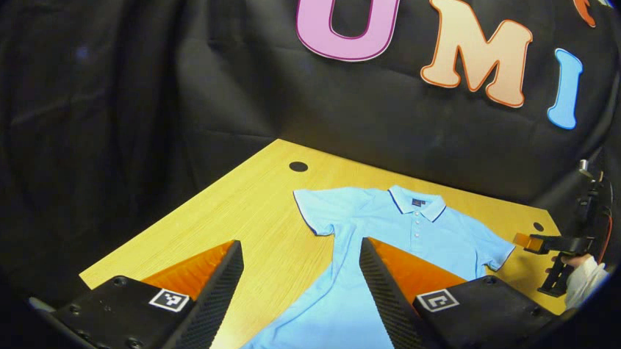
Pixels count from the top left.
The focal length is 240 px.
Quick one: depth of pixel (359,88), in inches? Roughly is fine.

The depth is 23 inches.

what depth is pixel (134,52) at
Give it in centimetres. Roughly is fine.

Estimated at 47 centimetres.

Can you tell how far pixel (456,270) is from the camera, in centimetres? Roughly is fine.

Roughly 37 centimetres.

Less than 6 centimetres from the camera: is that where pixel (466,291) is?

No

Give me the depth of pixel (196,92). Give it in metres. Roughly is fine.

The depth is 0.68 metres.

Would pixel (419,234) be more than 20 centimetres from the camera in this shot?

Yes

